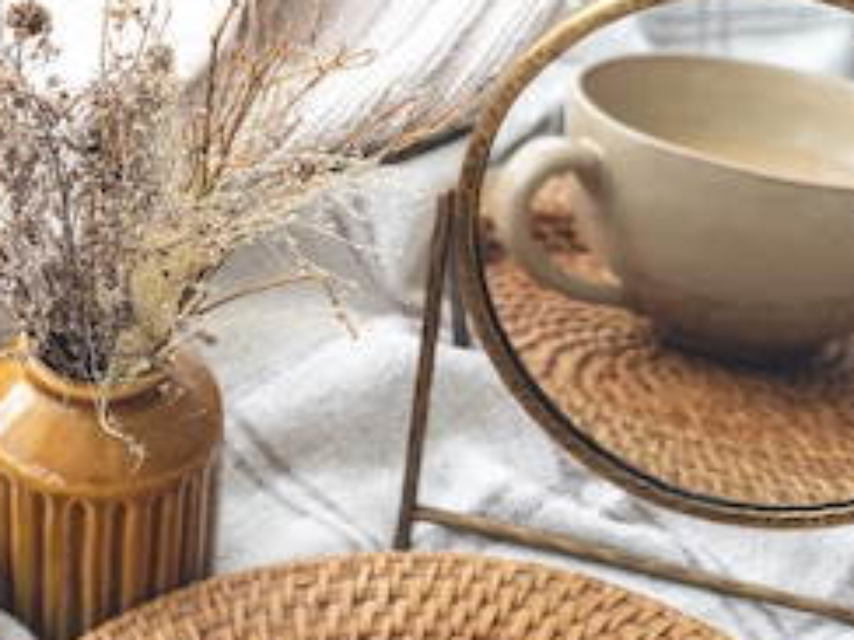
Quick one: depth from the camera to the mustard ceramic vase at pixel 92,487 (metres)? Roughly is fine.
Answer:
approx. 0.96 metres
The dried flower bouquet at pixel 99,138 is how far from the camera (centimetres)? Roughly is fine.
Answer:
approx. 91 centimetres
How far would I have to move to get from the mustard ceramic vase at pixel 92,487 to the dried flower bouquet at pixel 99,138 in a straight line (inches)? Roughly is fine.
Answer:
approx. 4 inches
